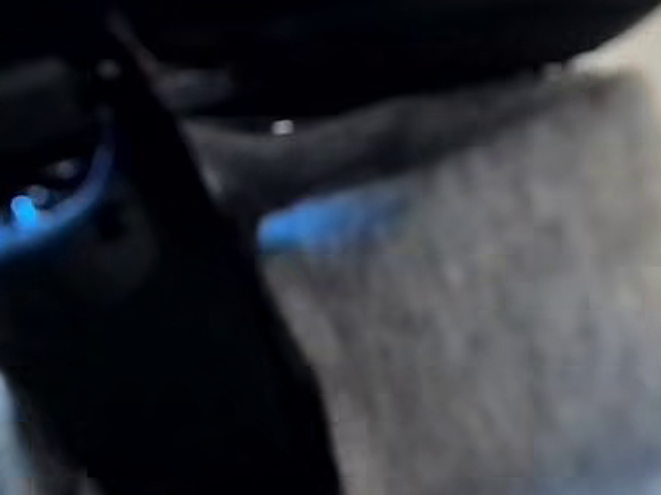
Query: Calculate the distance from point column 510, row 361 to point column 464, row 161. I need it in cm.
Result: About 2.8 cm.
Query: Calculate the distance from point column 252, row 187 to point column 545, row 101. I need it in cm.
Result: About 4.2 cm.
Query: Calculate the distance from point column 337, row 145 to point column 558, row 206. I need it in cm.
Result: About 3.1 cm.
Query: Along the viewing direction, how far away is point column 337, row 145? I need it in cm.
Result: About 7.5 cm.
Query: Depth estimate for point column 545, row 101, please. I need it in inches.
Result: About 2.8 in.
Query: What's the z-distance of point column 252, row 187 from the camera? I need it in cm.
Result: About 7.6 cm.
